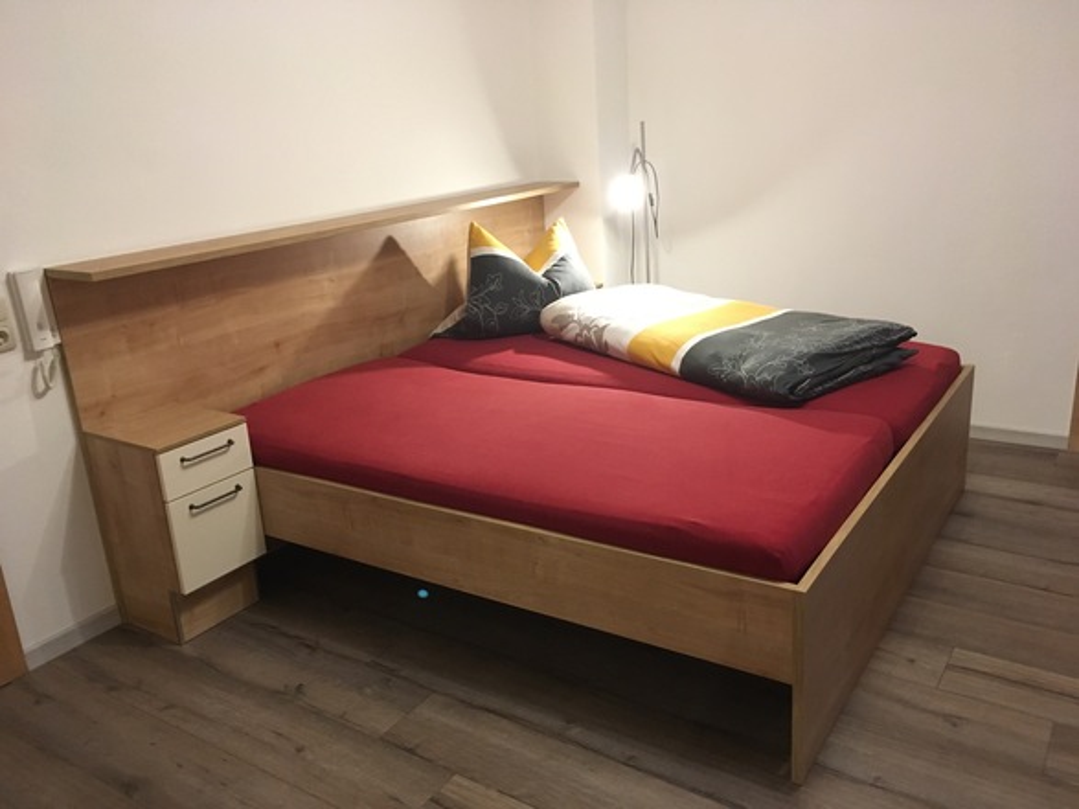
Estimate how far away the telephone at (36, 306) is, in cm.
253.5
